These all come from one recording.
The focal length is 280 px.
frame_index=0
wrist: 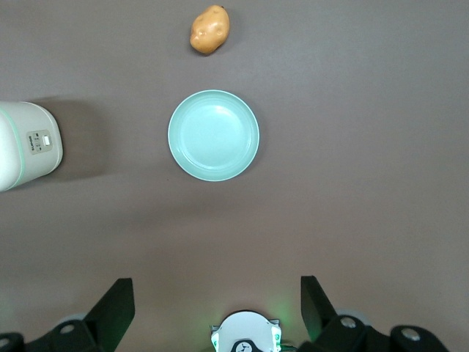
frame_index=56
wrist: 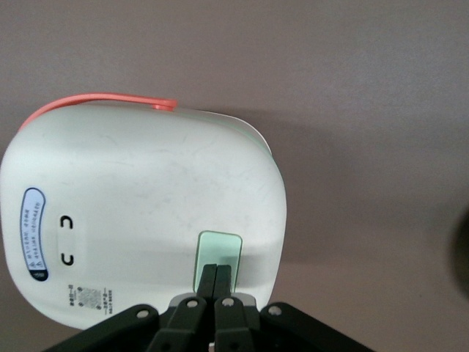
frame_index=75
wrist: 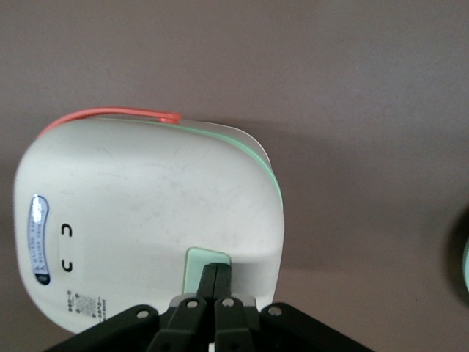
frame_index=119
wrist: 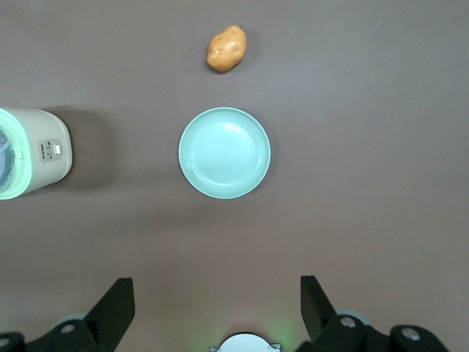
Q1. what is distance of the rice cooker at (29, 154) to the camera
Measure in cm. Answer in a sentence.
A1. I'd estimate 48.3 centimetres.

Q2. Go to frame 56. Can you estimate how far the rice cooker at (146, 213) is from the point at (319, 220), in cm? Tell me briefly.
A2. Around 24.6 centimetres, point to point.

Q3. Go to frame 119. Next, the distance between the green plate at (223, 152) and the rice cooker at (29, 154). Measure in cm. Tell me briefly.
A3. About 35.8 centimetres apart.

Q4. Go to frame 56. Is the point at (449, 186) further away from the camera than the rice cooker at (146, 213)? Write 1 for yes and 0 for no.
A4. 1

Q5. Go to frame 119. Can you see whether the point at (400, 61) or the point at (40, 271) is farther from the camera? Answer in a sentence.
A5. It's the point at (40, 271).

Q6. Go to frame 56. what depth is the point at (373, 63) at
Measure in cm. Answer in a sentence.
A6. The point at (373, 63) sits about 30.1 centimetres away.

